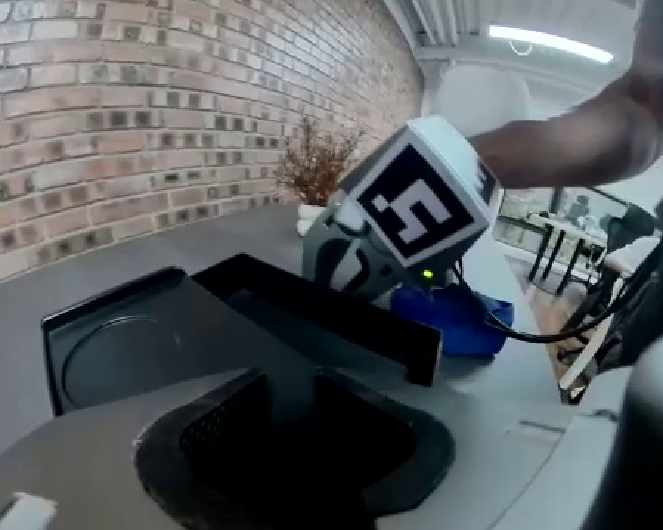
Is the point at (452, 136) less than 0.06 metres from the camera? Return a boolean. False
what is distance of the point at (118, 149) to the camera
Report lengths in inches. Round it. About 14 inches.
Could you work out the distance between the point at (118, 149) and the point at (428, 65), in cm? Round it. About 354 centimetres.
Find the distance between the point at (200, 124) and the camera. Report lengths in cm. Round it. About 53 centimetres.
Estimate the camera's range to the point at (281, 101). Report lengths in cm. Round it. About 76 centimetres.
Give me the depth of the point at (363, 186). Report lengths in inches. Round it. About 5 inches.
